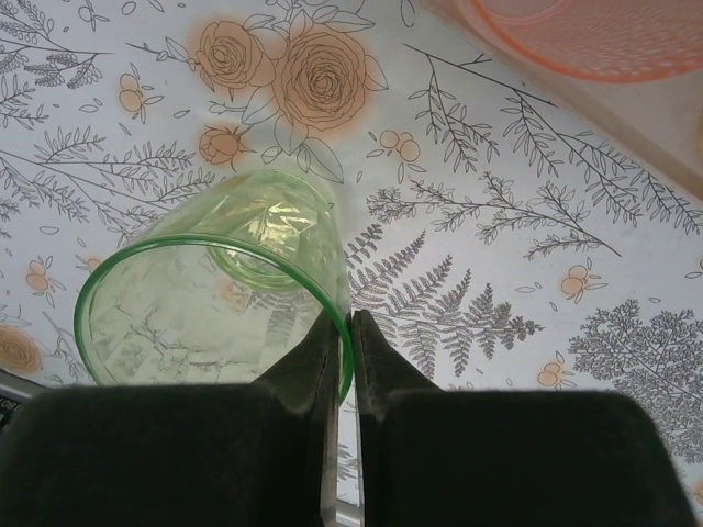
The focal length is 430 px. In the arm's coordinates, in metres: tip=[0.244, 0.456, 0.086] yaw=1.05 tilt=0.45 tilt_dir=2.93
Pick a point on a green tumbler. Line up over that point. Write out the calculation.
Green tumbler: at (218, 290)
Going straight down, the gripper lands at: (371, 238)
Error right in the picture: about -0.059 m
Error up in the picture: about -0.007 m
Picture right, in the arm's axes = (cos(yaw), sin(yaw)) = (cos(1.05), sin(1.05)) = (0.498, 0.867)
Picture up, in the arm's axes = (-sin(yaw), cos(yaw)) = (-0.867, 0.498)
Move = error right * picture right + error up * picture up = -0.059 * (0.498, 0.867) + (-0.007) * (-0.867, 0.498) = (-0.023, -0.055) m
Target = tip + move = (0.244, 0.456) + (-0.023, -0.055) = (0.221, 0.401) m
Distance to move = sqrt((-0.023)^2 + (-0.055)^2) = 0.060 m
Lined up already (within 0.02 m)? 0.060 >= 0.02, so no
